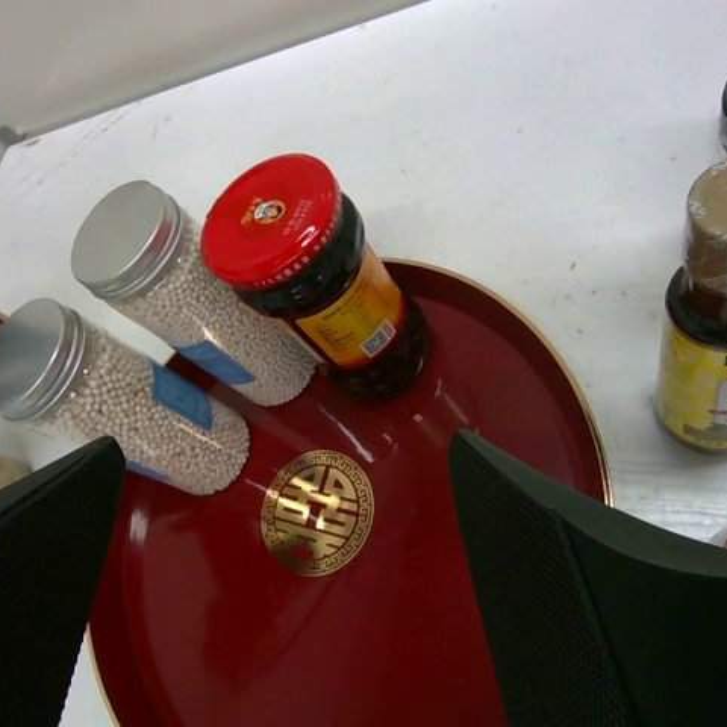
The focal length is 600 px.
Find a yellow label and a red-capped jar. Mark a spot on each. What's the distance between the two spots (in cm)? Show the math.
Yellow label: pixel (356, 326), depth ≈ 28.0 cm
Red-capped jar: pixel (282, 241), depth ≈ 23.8 cm
Gap across the image ≈ 4.5 cm
Depth gap = 28.0 − 23.8 = 4.2 cm
Straight-line distance = √(gap across the image² + depth gap²) = √(4.5² + 4.2²) = 6.2 cm
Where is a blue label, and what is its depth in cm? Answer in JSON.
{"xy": [205, 355], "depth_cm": 31.7}
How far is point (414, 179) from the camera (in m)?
0.405
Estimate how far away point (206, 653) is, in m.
0.328
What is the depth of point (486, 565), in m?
0.119
